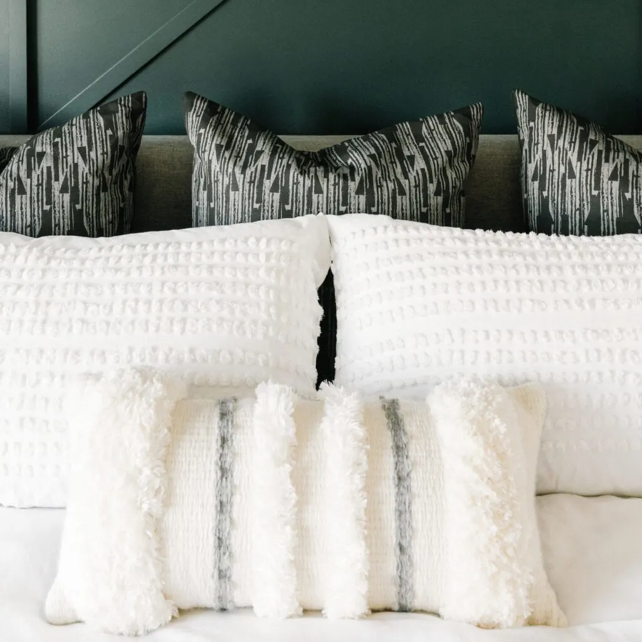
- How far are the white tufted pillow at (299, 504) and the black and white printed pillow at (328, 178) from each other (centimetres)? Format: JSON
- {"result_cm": 65.0}
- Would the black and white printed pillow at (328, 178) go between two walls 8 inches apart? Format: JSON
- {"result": false}
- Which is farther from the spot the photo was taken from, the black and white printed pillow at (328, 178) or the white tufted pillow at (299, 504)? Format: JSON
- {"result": "black and white printed pillow"}
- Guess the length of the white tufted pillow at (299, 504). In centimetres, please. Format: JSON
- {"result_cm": 60.5}
